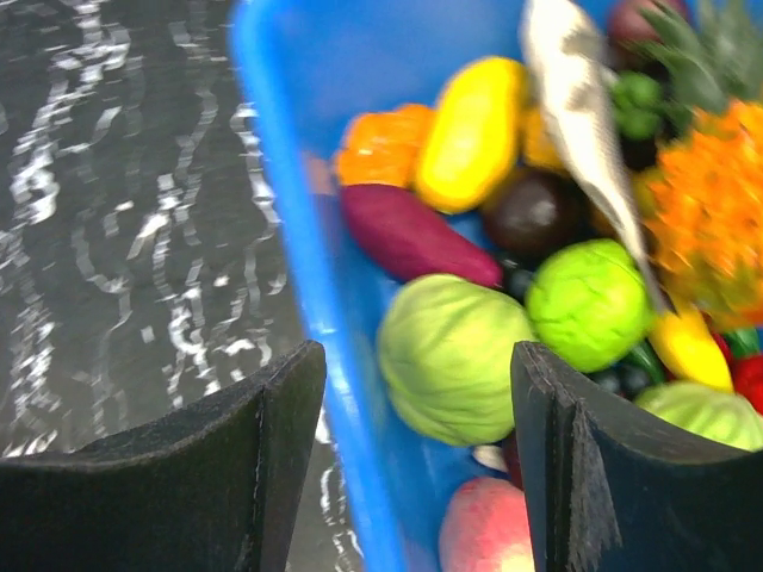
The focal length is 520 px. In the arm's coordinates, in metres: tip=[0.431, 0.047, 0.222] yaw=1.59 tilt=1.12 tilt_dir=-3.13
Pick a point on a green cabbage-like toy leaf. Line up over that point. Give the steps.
Green cabbage-like toy leaf: pixel (453, 328)
Spot straight below the gripper: (419, 381)
Error right in the image ≈ 0.017 m
Error up in the image ≈ 0.026 m
Image right, in the arm's axes = (cos(yaw), sin(yaw)) = (cos(1.59), sin(1.59)) = (-0.019, 1.000)
Image up, in the arm's axes = (-sin(yaw), cos(yaw)) = (-1.000, -0.019)
Move = error right × image right + error up × image up = 0.017 × (-0.019, 1.000) + 0.026 × (-1.000, -0.019) = (-0.026, 0.017) m
New position = tip + move = (0.431, 0.047) + (-0.026, 0.017) = (0.405, 0.064) m
Length of the move = √((-0.026)² + 0.017²) = 0.031 m
Lined up before moving (within 0.02 m)? 0.031 ≥ 0.02, so no
